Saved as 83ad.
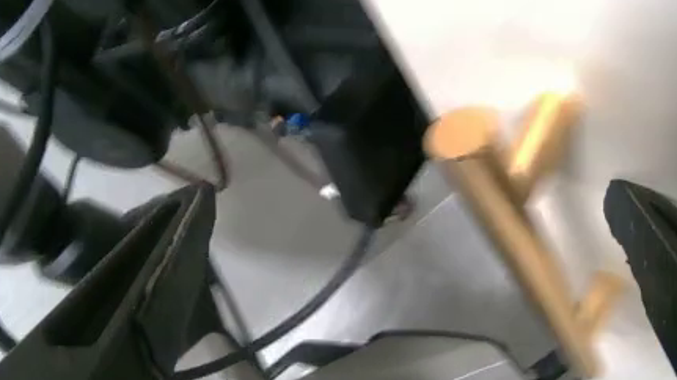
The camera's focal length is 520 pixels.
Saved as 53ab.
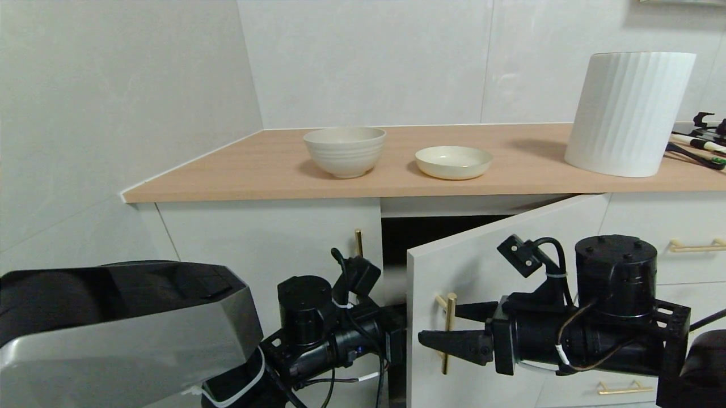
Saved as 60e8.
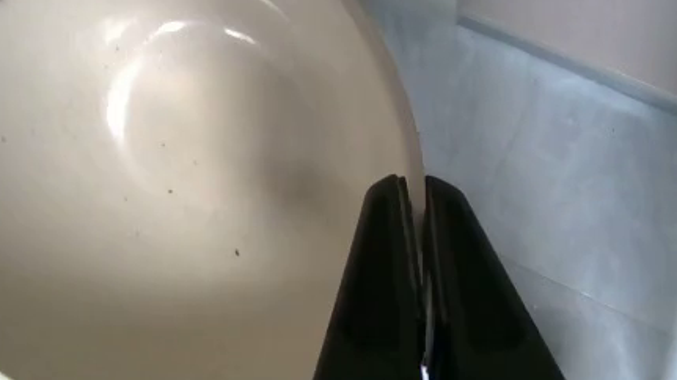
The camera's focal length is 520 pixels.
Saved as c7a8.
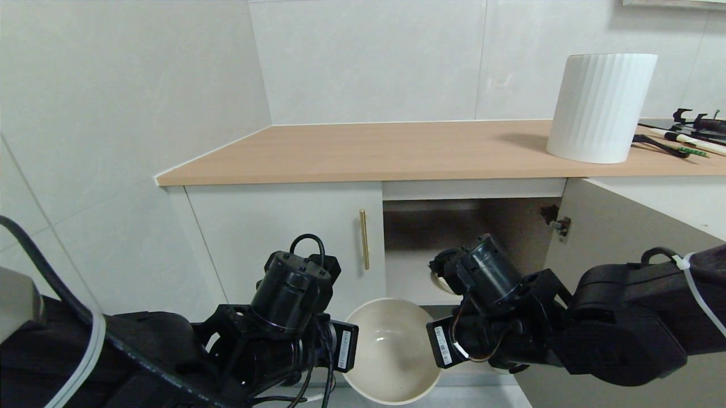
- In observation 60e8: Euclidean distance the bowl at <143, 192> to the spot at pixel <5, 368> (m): 0.069
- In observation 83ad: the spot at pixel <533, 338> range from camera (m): 0.740
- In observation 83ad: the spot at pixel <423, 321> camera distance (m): 0.845
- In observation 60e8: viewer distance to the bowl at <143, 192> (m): 0.191
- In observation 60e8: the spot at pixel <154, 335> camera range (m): 0.171
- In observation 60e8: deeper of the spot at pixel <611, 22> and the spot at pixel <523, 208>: spot at pixel <523, 208>
